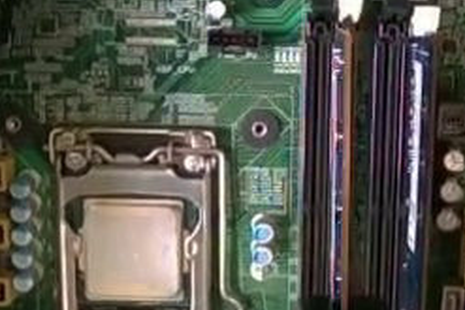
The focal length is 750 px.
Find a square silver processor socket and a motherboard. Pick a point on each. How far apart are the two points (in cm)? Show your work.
Square silver processor socket: pixel (134, 265), depth: about 22.7 cm
Motherboard: pixel (16, 190), depth: about 22.0 cm
Gap in the image plane: about 4.1 cm
Depth gap = 22.7 - 22.0 = 0.7 cm
Straight-line distance = sqrt(gap in the image plane^2 + depth gap^2) = sqrt(4.1^2 + 0.7^2) = 4.2 cm
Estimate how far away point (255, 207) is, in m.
0.229
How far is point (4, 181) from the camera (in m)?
0.220
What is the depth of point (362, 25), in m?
0.213
